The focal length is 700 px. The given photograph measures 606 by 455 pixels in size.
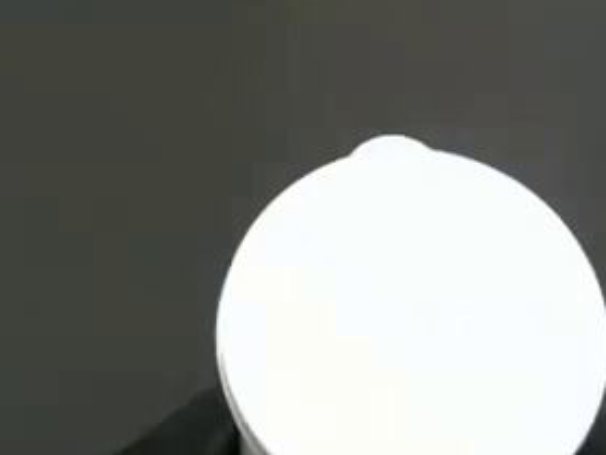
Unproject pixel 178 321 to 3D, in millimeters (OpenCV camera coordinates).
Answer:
(-28, 21, 154)

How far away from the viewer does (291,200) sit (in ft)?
0.262

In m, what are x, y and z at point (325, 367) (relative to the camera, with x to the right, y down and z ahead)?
(0.002, 0.014, 0.070)

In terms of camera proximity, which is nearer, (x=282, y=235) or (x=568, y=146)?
(x=282, y=235)

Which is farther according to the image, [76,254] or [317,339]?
[76,254]

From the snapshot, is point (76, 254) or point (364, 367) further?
point (76, 254)

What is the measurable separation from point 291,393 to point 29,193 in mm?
119

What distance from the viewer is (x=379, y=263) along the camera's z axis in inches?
2.95

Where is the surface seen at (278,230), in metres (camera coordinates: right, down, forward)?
(-0.003, 0.000, 0.077)

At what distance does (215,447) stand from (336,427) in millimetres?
17

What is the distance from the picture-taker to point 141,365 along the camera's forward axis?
0.493 ft

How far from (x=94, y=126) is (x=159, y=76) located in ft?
0.068

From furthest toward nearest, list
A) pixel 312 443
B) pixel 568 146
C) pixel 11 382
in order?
pixel 568 146 > pixel 11 382 > pixel 312 443

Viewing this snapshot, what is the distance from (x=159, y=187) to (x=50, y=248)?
0.028m

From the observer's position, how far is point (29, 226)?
163 millimetres

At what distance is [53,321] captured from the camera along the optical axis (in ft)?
0.506

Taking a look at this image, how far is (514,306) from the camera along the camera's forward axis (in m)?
0.073

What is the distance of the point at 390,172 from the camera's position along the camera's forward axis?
0.081 metres

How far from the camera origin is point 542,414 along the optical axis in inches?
2.66

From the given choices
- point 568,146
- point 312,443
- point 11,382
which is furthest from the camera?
point 568,146

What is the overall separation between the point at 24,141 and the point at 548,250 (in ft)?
0.448

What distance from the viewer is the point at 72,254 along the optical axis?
161 mm

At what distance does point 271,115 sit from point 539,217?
106 mm
